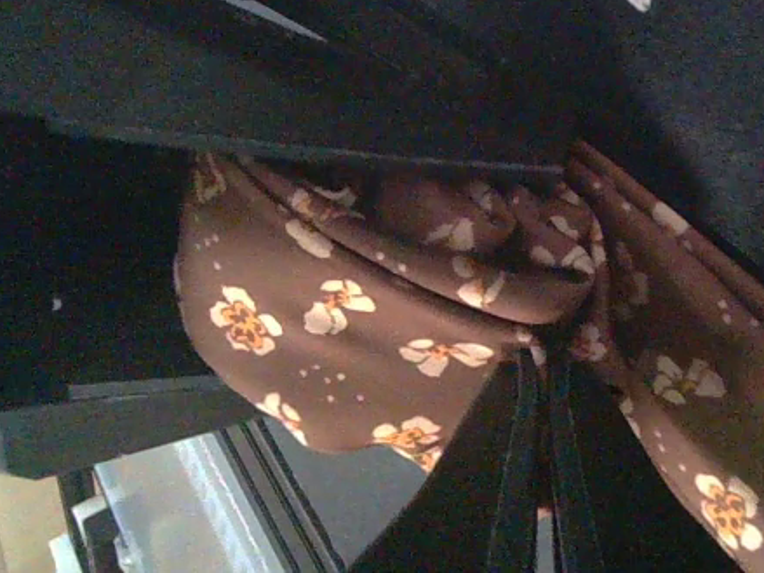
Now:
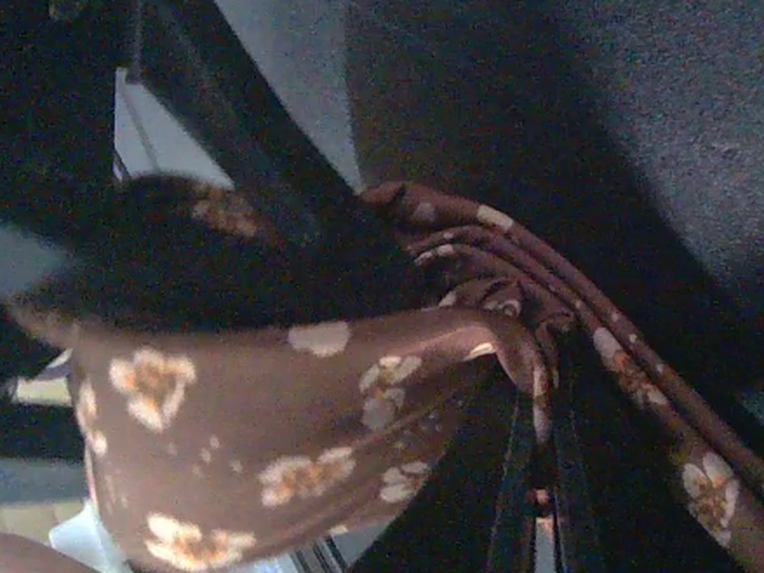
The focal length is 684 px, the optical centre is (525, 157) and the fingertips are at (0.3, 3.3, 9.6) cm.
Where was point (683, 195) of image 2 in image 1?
[707, 166]
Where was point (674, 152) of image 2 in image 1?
[698, 136]
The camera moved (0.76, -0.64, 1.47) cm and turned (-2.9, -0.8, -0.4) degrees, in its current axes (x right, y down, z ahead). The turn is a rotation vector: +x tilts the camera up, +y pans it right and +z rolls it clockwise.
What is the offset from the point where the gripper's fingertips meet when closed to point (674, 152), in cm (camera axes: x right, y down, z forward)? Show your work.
In image 1: (698, 136)
Lens distortion: small
Corrected for the turn = (698, 136) rotated by (2.9, 0.8, 0.4) degrees = (709, 102)
Shift in y = 102 − 152 = -50 px
Pixels from centre = 102 − 157 = -55 px
Depth = (focal length × move down − pixels from centre × move ahead) / shift = (684 × (-0.64) − (-55) × 1.47) / (-50) = (-437.76 − (-80.85)) / (-50) = -356.91 / (-50) = 7.1 cm
Right of the camera = (x − centre x) × depth / focal length = (674 − 525) × 7.1 / 684 = 1.5 cm
Down from the camera = (y − centre y) × depth / focal length = (152 − 157) × 7.1 / 684 = -0.1 cm
Offset = (right, down, depth) − fingertips = (1.5, -0.1, 7.1) − (0.3, 3.3, 9.6) = (1.2, -3.4, -2.5) cm
Would the fingertips close on that exact spot? no
